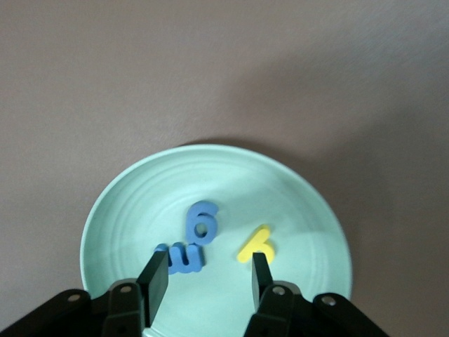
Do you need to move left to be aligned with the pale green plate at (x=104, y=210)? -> Yep
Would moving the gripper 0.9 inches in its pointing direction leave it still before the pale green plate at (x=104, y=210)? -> Yep
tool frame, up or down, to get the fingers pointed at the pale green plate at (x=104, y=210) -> Up
